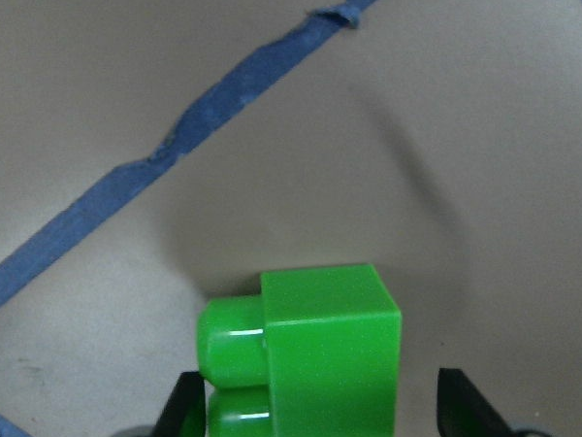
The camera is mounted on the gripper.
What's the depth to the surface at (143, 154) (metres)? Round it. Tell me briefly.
Relative to the camera, the surface at (143, 154) sits at a depth of 0.13 metres.

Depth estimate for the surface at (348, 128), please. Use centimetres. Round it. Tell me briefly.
In camera coordinates, the surface at (348, 128) has a depth of 13 centimetres.

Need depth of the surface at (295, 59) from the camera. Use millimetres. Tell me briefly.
From where the picture was taken, the surface at (295, 59) is about 126 millimetres away.

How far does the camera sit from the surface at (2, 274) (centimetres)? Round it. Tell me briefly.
The surface at (2, 274) appears at a camera distance of 14 centimetres.

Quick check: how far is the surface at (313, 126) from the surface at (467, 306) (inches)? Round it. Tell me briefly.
The surface at (313, 126) and the surface at (467, 306) are 3 inches apart.

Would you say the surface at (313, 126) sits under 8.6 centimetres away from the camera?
No.

